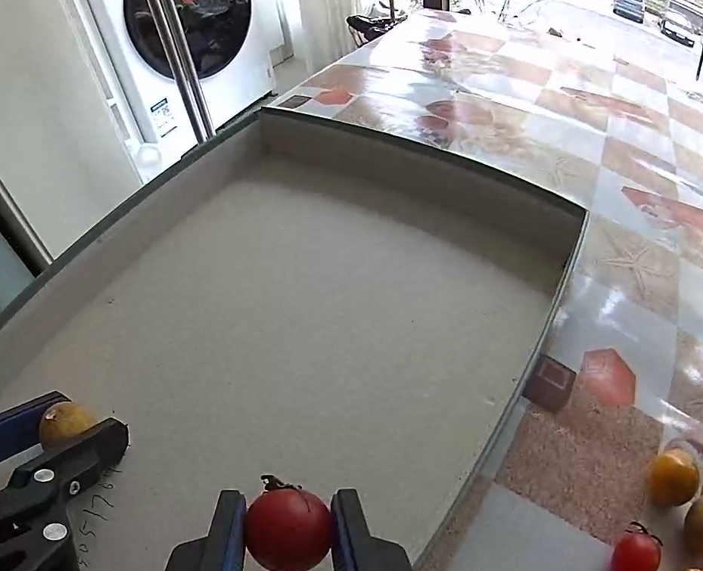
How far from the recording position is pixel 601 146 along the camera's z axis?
0.32 meters

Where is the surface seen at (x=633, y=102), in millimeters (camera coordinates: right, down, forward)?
(291, -204, 391)

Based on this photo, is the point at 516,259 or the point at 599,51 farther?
the point at 599,51

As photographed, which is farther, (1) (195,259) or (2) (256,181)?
(2) (256,181)

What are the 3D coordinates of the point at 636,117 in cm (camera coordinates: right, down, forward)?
(27.3, -17.5, 36.7)

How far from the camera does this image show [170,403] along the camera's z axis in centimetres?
18.0

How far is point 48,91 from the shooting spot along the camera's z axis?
61.7 cm

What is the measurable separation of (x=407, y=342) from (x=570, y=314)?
0.277 feet

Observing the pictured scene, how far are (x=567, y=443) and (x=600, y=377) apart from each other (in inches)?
1.52

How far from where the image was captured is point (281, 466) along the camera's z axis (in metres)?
0.16

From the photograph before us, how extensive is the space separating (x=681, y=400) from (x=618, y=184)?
0.17 meters

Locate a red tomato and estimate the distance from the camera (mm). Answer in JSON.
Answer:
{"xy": [289, 529], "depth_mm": 96}

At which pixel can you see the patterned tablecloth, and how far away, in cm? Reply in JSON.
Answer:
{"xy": [637, 122], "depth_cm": 35.9}

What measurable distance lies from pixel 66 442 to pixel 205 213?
165 millimetres

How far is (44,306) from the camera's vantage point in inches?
8.01

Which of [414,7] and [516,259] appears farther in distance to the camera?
[414,7]

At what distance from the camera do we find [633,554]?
121 millimetres

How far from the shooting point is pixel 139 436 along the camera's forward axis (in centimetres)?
16.9

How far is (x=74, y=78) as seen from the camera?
25.71 inches
